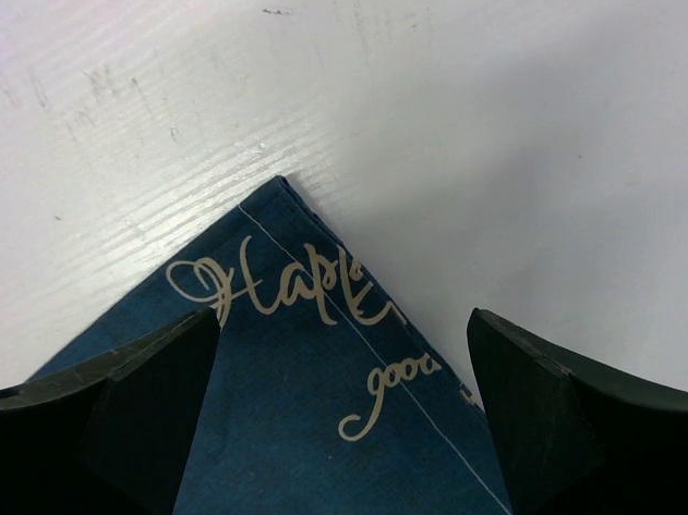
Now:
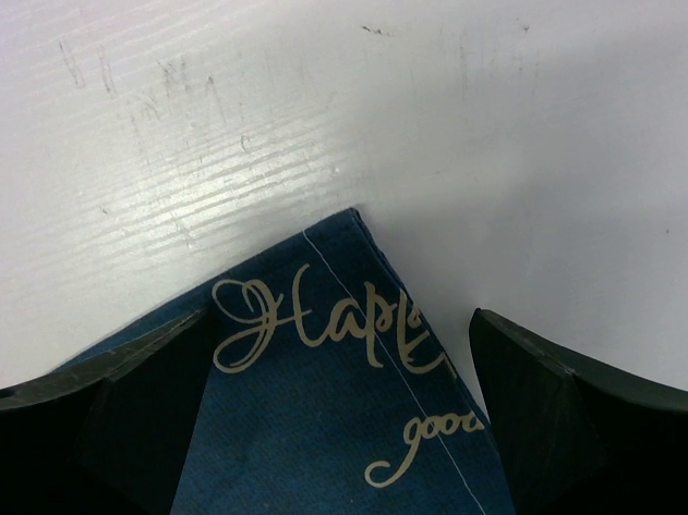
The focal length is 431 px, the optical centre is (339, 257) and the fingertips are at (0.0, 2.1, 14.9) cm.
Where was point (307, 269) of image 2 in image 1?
[249, 240]
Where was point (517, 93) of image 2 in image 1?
[415, 48]
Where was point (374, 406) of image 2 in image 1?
[336, 363]
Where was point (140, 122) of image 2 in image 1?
[77, 130]
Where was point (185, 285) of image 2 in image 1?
[142, 275]
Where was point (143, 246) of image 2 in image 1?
[98, 245]
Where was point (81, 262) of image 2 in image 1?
[45, 269]
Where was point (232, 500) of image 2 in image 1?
[220, 473]
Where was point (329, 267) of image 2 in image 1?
[269, 235]
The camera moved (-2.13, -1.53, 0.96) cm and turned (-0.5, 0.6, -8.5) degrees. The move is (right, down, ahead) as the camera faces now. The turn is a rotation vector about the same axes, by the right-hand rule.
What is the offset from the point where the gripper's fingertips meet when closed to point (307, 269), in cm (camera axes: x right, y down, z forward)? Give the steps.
Same point in image 1: (249, 240)
Lens distortion: small
With the camera's turn undone = (249, 240) rotated by (0.5, -0.6, 8.5) degrees = (248, 223)
Parallax in x = 248 − 307 = -59 px
Pixels from centre = 248 − 339 = -91 px
Depth = (focal length × move right − pixels from centre × move ahead) / parallax = (431 × (-2.13) − (-91) × 0.96) / (-59) = (-918.03 − (-87.36)) / (-59) = -830.67 / (-59) = 14.1 cm
Right of the camera = (x − centre x) × depth / focal length = (307 − 339) × 14.1 / 431 = -1.0 cm
Down from the camera = (y − centre y) × depth / focal length = (269 − 257) × 14.1 / 431 = 0.4 cm
Offset = (right, down, depth) − fingertips = (-1.0, 0.4, 14.1) − (0.0, 2.1, 14.9) = (-1.0, -1.7, -0.8) cm
Would the fingertips close on that exact spot? maybe
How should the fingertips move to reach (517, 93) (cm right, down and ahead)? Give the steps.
Same point in image 1: (415, 48)
Lens distortion: small
With the camera's turn undone = (415, 48) rotated by (0.5, -0.6, 8.5) degrees = (441, 57)
Parallax in x = 441 − 517 = -76 px
Pixels from centre = 441 − 339 = 102 px
Depth = (focal length × move right − pixels from centre × move ahead) / parallax = (431 × (-2.13) − 102 × 0.96) / (-76) = (-918.03 − 97.92) / (-76) = -1015.95 / (-76) = 13.4 cm
Right of the camera = (x − centre x) × depth / focal length = (517 − 339) × 13.4 / 431 = 5.5 cm
Down from the camera = (y − centre y) × depth / focal length = (93 − 257) × 13.4 / 431 = -5.1 cm
Offset = (right, down, depth) − fingertips = (5.5, -5.1, 13.4) − (0.0, 2.1, 14.9) = (5.5, -7.2, -1.5) cm
Would the fingertips close on that exact spot? no
